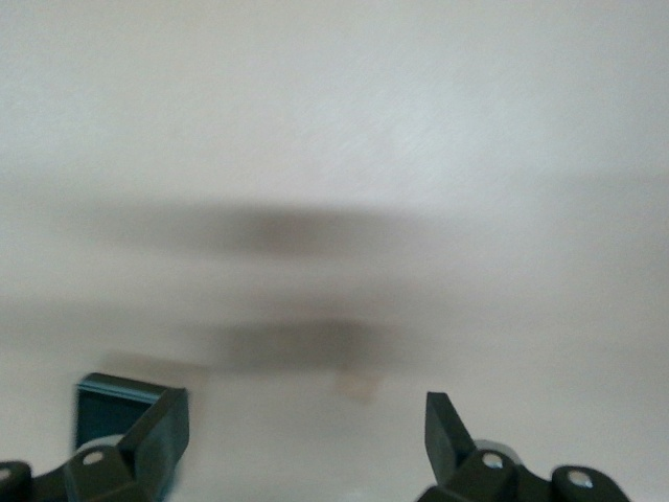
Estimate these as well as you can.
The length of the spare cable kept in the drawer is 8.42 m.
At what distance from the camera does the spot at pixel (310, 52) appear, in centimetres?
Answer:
about 24.1 centimeters
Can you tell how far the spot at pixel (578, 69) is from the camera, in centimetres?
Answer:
about 23.6 centimeters
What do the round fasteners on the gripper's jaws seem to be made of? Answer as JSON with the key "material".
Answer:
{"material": "metal"}
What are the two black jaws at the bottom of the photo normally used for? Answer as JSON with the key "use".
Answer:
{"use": "gripping and holding objects"}
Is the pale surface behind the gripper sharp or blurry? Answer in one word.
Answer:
Blurry
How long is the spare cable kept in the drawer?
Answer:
8.42 m
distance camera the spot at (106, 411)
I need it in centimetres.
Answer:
about 27.1 centimeters
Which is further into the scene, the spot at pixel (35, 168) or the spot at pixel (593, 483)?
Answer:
the spot at pixel (35, 168)
